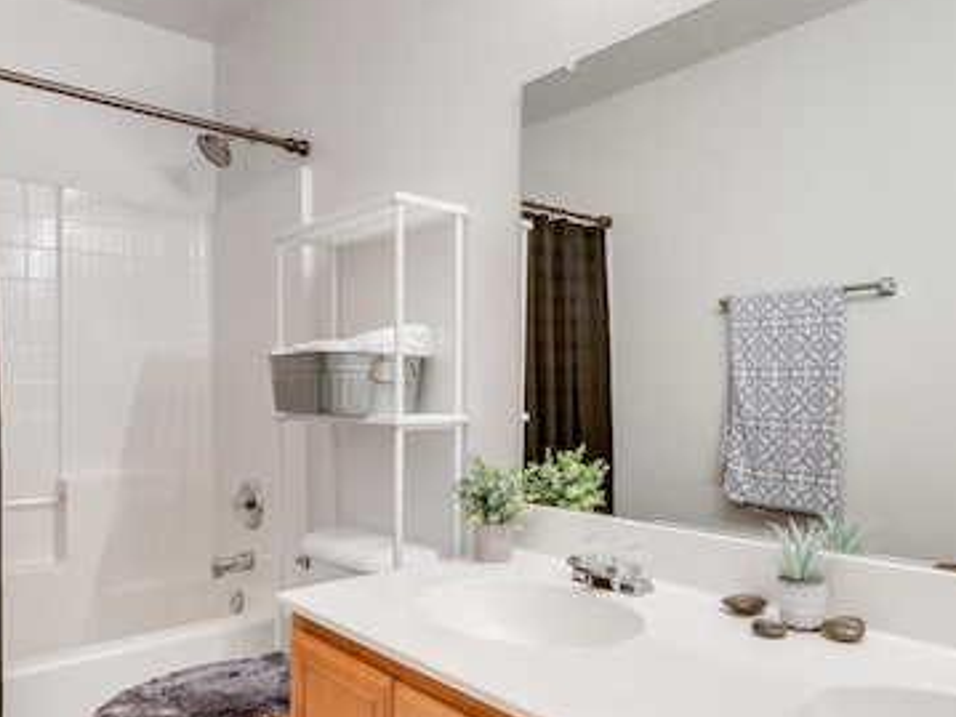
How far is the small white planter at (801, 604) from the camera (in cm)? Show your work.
Endpoints: (774, 601), (828, 601)
Real size ~ 8.0 cm
Size in the image = 828 - 774 = 54 px
Focal length ~ 730 px
Depth = focal length * real size / size in the image = 730 * 8.0 / 54 = 108.1 cm
